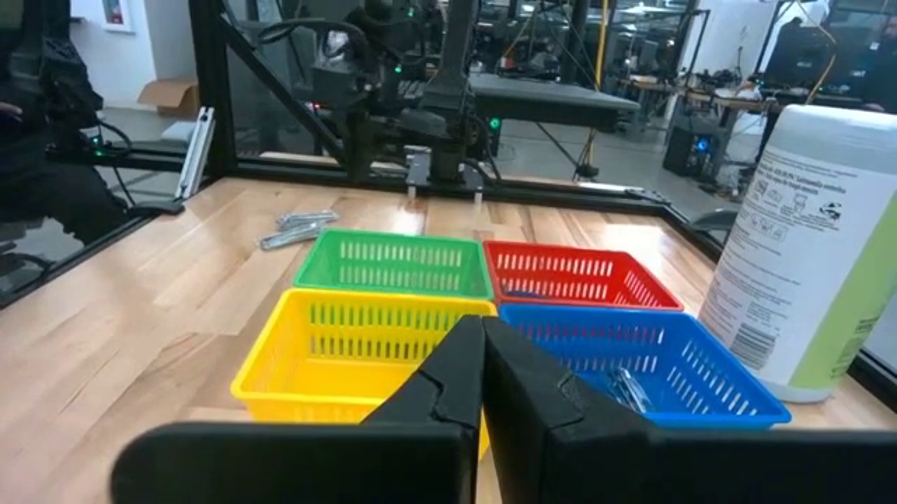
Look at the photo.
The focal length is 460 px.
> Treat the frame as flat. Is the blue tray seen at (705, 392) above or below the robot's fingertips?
Below
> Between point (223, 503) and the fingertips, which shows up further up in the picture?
The fingertips
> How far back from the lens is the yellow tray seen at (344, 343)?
341 mm
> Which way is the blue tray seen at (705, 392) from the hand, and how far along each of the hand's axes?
Right 167 mm, down 140 mm, forward 160 mm
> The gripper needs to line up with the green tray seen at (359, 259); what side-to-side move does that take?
Left 94 mm
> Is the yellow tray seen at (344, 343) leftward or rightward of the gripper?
Left
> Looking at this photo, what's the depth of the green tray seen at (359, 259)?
440 mm
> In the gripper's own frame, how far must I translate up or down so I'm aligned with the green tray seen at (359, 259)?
Down 103 mm
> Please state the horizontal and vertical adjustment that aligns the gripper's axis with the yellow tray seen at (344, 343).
Left 87 mm, down 126 mm
